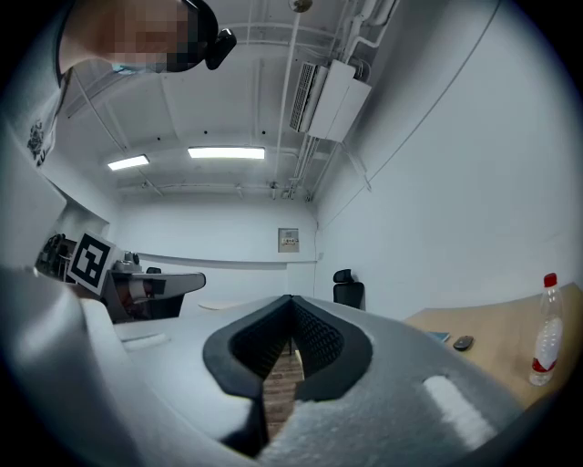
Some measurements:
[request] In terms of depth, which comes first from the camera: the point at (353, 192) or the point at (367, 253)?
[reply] the point at (367, 253)
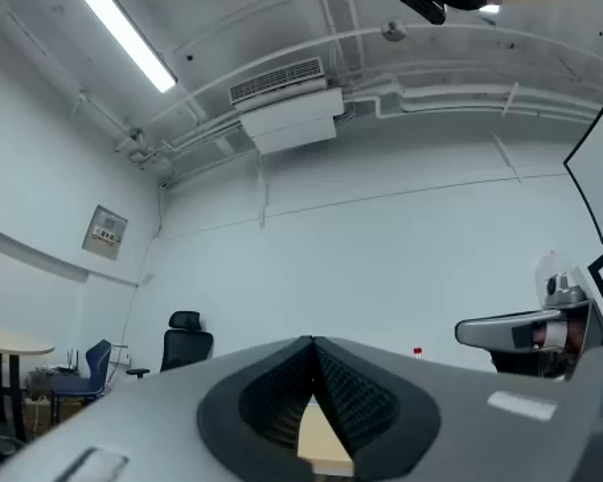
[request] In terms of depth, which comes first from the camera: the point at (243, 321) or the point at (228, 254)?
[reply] the point at (243, 321)
